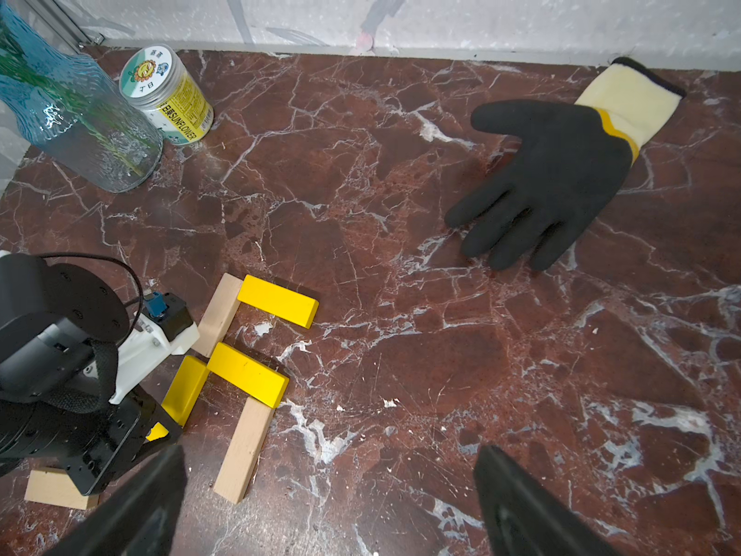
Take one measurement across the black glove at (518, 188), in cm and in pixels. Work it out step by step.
Physical size ≈ 23.1 cm
Endpoints: (470, 257), (599, 75)
Size in pixels = sqrt((599 - 470)^2 + (257 - 75)^2) = 223 px
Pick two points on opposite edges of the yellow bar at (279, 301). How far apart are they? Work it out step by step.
Physical size ≈ 9.2 cm
Endpoints: (242, 286), (314, 315)
Size in pixels = sqrt((314 - 242)^2 + (315 - 286)^2) = 78 px
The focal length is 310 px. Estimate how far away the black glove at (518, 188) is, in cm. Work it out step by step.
Distance from the camera = focal length * physical size / size in pixels = 310 * 23.1 / 223 = 32.1 cm
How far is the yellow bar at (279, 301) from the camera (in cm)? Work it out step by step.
Distance from the camera = focal length * physical size / size in pixels = 310 * 9.2 / 78 = 36.6 cm
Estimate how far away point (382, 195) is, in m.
0.370
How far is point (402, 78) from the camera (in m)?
0.407
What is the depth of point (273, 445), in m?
0.325
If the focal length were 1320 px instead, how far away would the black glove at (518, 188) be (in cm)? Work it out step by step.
Distance from the camera = focal length * physical size / size in pixels = 1320 * 23.1 / 223 = 136.7 cm
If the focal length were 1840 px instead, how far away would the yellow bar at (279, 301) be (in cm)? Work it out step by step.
Distance from the camera = focal length * physical size / size in pixels = 1840 * 9.2 / 78 = 217.0 cm
